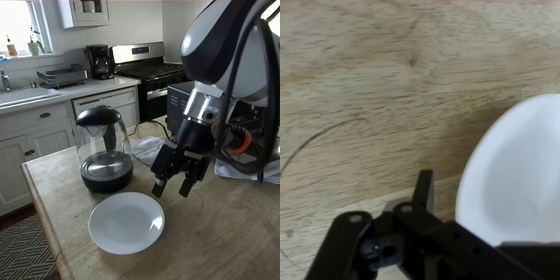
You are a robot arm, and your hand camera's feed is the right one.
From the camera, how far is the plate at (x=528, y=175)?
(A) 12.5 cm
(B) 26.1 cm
(B) 26.1 cm
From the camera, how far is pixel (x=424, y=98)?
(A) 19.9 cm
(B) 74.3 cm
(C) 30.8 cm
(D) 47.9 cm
(A) 19.9 cm
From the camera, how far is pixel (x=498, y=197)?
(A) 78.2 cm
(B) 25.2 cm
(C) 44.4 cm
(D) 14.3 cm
(B) 25.2 cm
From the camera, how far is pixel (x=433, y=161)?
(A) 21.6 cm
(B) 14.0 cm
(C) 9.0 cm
(A) 21.6 cm
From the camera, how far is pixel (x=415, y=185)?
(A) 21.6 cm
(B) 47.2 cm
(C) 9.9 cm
(A) 21.6 cm
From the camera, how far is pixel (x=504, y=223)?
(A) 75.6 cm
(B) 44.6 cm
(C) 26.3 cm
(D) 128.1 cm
(C) 26.3 cm
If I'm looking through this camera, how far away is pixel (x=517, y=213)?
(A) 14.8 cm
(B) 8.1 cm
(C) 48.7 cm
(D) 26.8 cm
(D) 26.8 cm
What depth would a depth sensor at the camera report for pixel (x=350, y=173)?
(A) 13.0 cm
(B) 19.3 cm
(B) 19.3 cm
